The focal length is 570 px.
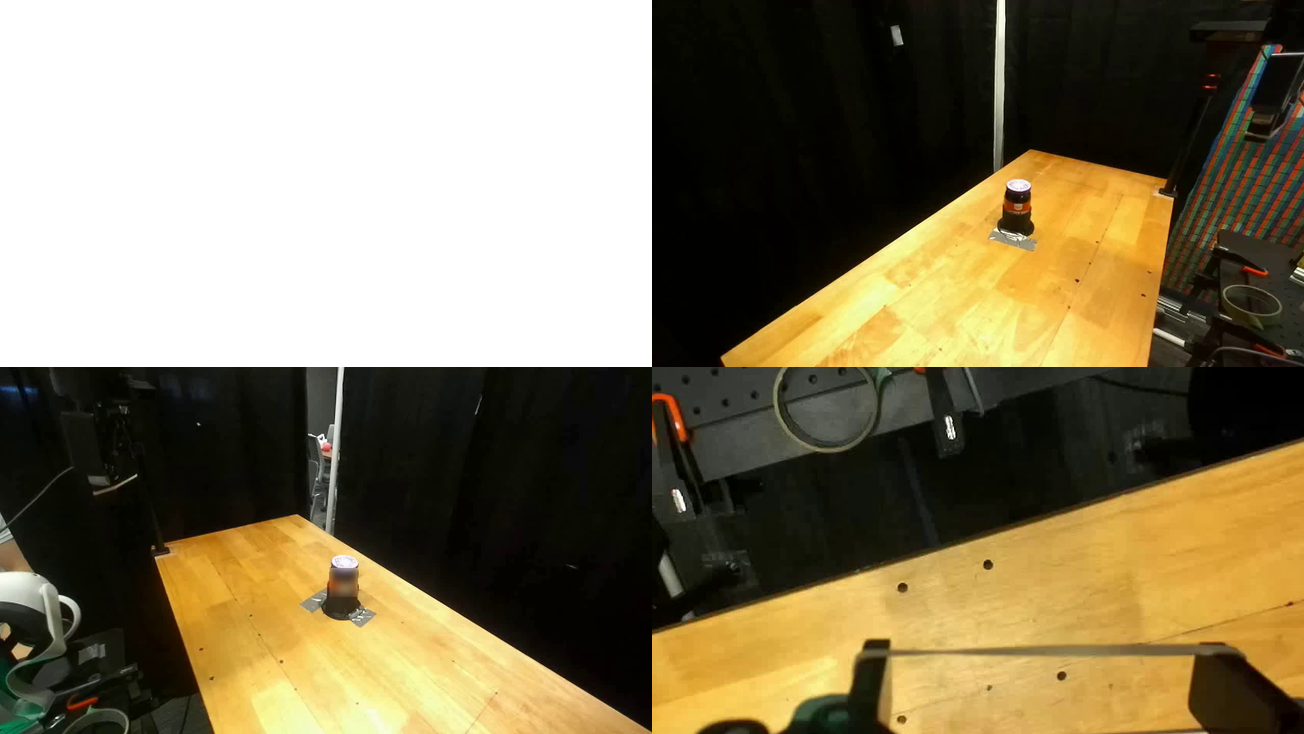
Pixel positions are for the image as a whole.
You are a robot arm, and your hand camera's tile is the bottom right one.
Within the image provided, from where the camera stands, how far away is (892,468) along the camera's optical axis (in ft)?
4.906

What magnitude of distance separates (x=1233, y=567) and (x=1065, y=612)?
0.517ft

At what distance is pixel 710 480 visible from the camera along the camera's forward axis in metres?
0.556

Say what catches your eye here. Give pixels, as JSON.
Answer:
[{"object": "rubber band", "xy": [1059, 650]}]

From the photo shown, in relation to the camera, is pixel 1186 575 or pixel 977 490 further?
pixel 977 490

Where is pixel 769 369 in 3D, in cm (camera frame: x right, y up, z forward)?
(-19.4, 16.8, 52.4)

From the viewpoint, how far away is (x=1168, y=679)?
558 millimetres

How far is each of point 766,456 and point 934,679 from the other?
27.1cm

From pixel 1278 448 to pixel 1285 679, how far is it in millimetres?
223

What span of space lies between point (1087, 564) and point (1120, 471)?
1078 millimetres

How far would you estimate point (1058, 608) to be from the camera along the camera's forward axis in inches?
20.97

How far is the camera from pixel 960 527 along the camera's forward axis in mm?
1542

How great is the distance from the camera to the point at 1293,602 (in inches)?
21.66

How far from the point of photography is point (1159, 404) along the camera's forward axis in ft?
4.971

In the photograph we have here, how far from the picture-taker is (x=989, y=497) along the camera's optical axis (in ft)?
5.023

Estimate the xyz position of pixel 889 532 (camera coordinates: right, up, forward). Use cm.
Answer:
(-24.2, 4.8, 153.1)

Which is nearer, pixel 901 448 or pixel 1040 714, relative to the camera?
pixel 1040 714
